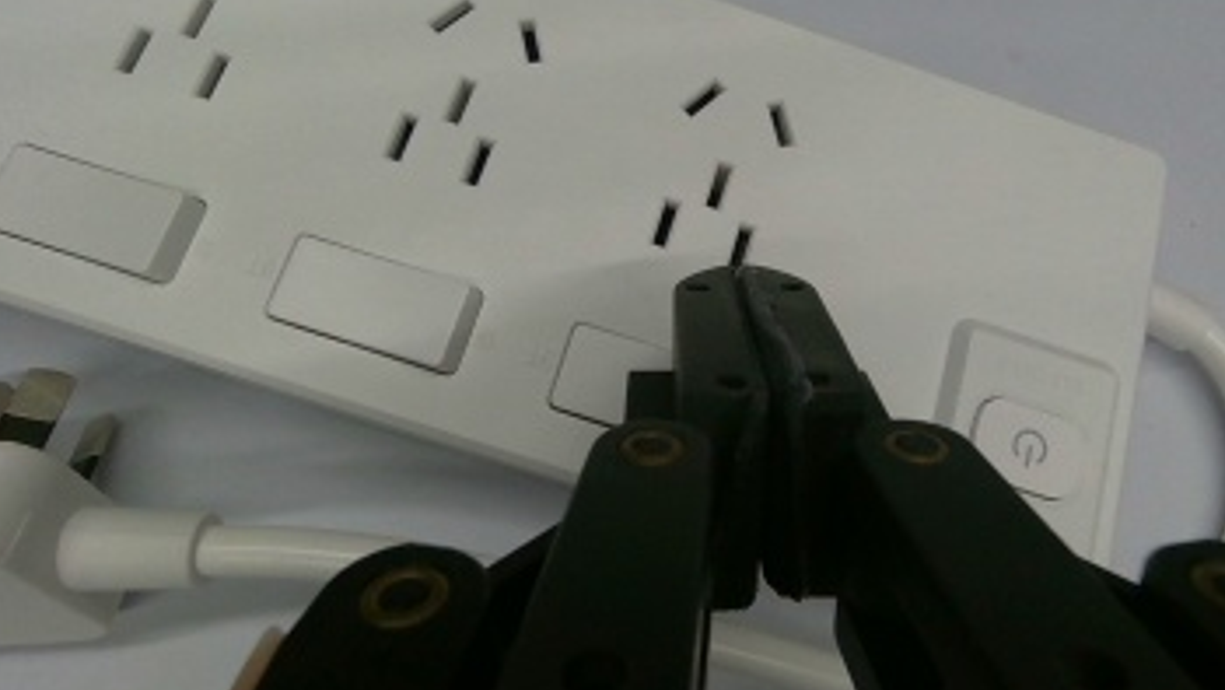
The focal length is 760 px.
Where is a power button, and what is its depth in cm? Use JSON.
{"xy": [1034, 446], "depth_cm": 11.8}
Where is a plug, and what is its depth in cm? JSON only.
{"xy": [15, 488], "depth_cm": 9.8}
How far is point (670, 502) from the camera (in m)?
0.07
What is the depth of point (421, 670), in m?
0.05
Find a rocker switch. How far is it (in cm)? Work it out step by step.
Position in the image: (603, 380)
Edges: (594, 422), (623, 336)
Apparent span = sqrt((623 - 594)^2 + (422 - 336)^2) = 91 px
Physical span: about 1.4 cm
Distance from the camera = focal length * physical span / apparent span = 760 * 1.4 / 91 = 11.7 cm
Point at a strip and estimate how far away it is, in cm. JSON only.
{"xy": [523, 169], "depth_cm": 12.1}
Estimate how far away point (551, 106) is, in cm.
12.4
